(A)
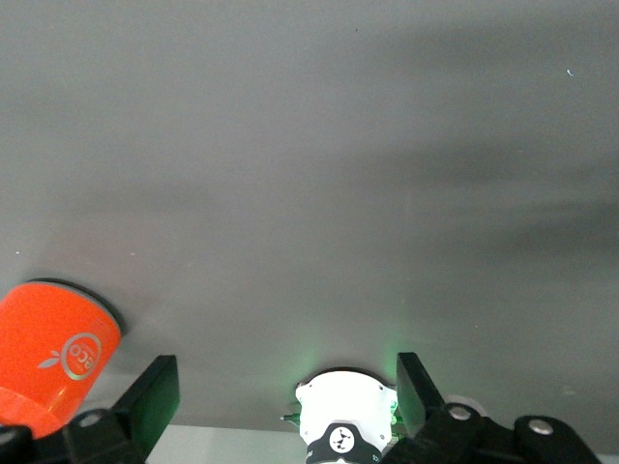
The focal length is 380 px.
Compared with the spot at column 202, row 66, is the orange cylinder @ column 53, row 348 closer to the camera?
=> no
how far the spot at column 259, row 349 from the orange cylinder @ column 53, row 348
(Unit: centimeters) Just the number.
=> 29.6
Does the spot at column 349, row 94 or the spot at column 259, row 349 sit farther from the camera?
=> spot at column 259, row 349
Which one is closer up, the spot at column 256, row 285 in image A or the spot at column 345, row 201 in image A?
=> spot at column 345, row 201 in image A
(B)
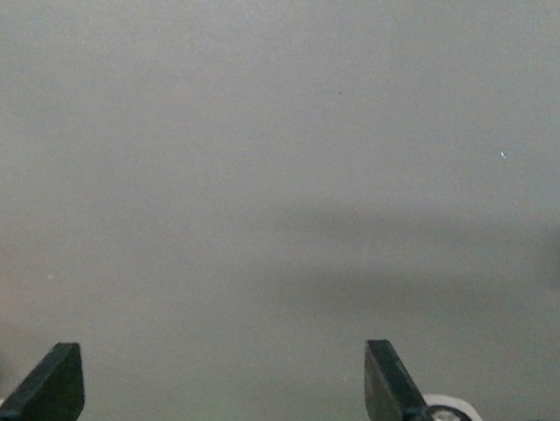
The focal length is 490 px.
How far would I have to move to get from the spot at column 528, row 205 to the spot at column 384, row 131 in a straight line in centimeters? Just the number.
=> 18.4
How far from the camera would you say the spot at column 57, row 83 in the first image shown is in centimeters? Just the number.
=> 38.7
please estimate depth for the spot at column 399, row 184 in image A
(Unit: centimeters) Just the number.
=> 41.4
